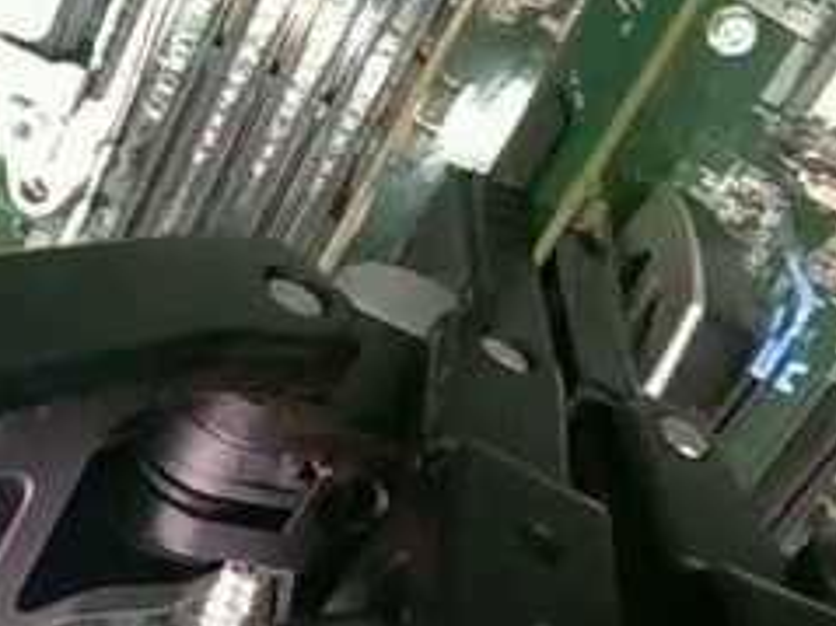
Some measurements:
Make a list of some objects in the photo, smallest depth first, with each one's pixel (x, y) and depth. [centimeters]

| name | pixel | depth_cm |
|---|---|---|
| black plastic part | [690, 302] | 18.0 |
| black plastic part | [543, 124] | 23.6 |

